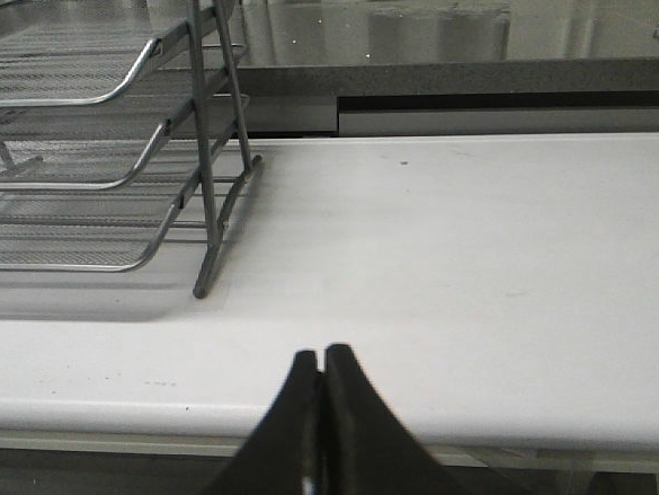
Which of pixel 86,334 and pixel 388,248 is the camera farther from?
pixel 388,248
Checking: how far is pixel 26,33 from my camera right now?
approx. 58.1 cm
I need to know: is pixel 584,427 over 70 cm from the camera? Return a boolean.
false
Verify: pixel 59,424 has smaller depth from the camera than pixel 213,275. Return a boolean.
true
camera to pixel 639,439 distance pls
approx. 32.3 cm
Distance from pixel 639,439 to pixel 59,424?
approx. 34.5 cm
